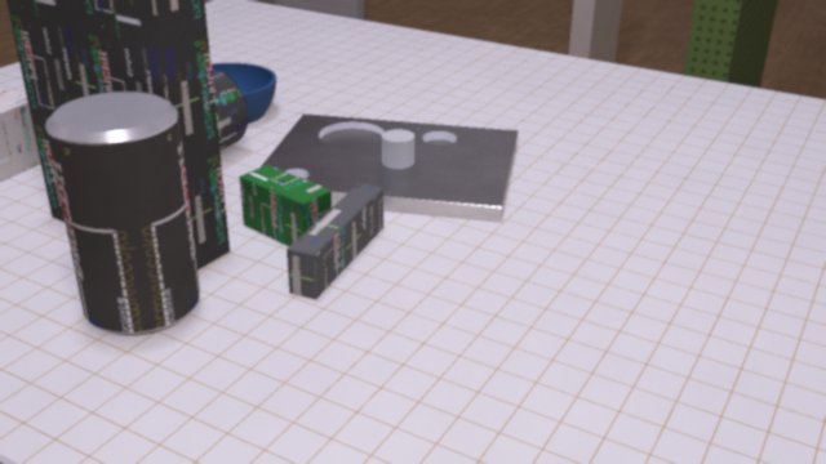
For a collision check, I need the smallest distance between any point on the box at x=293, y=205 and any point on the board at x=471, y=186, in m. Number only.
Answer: 0.02
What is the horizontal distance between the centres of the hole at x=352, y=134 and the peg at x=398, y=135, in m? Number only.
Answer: 0.07
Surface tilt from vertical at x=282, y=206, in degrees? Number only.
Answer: 0
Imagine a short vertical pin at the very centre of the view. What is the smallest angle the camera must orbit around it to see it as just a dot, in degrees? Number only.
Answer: 61
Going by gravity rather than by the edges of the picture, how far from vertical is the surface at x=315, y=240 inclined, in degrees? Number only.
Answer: 89
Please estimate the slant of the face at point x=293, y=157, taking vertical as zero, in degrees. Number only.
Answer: 90
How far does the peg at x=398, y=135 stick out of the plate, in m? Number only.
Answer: 0.02
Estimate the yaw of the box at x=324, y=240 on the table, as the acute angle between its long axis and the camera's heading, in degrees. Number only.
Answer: 22
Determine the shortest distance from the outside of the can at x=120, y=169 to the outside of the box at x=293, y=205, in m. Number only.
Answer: 0.07
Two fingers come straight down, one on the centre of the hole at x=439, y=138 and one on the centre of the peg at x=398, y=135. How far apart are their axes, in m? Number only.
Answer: 0.06
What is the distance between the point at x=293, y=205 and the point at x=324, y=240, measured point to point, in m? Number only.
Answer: 0.05
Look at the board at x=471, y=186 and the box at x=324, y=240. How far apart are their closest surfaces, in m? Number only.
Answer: 0.02
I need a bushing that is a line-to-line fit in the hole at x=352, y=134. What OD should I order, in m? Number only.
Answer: 0.05
